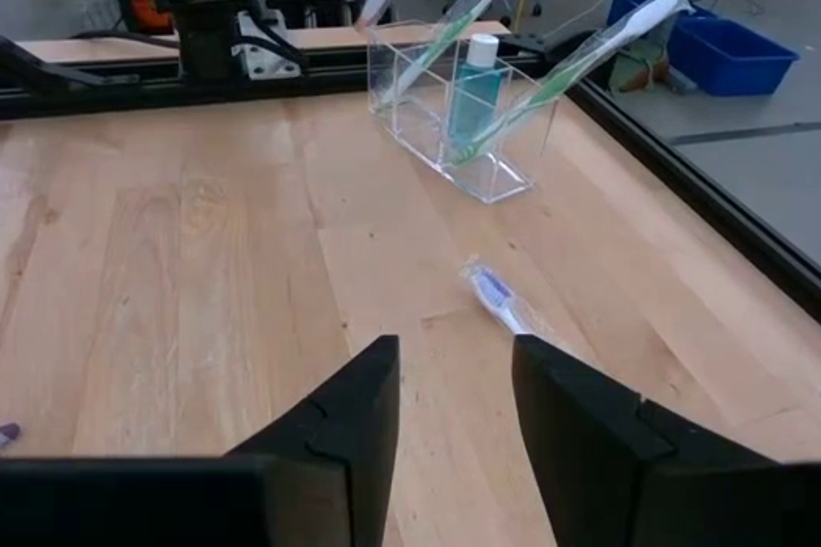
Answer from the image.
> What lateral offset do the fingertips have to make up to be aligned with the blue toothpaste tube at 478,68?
right: 1.8in
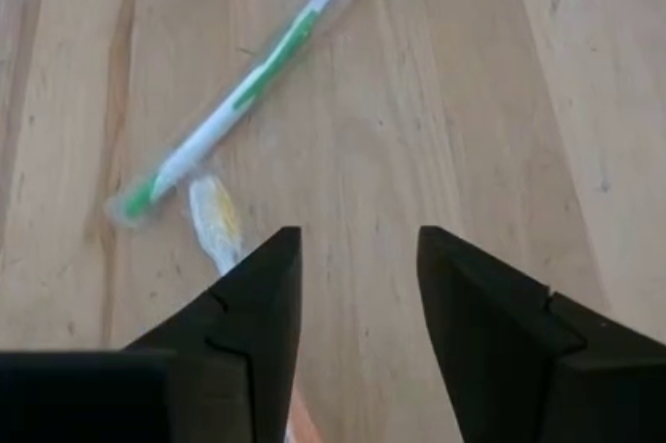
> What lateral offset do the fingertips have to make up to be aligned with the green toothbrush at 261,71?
left: 1.3in
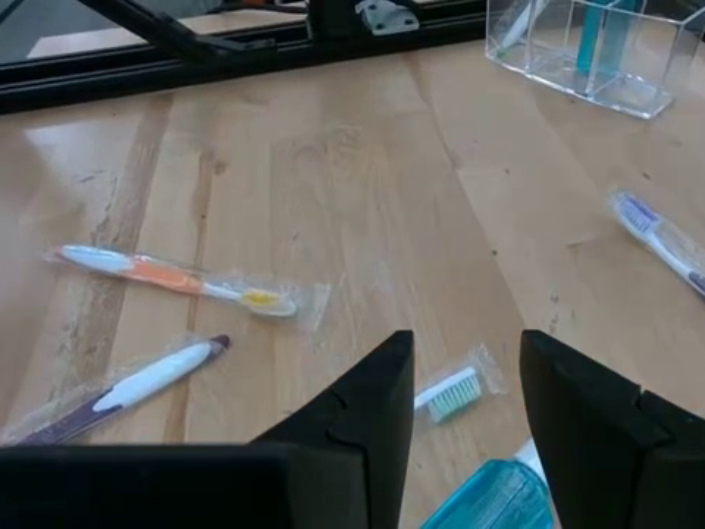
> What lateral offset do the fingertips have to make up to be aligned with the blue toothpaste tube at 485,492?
right: 0.6in
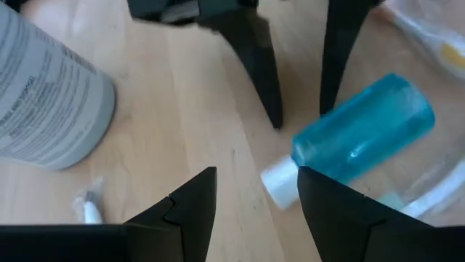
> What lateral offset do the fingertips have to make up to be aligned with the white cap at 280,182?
right: 0.6in
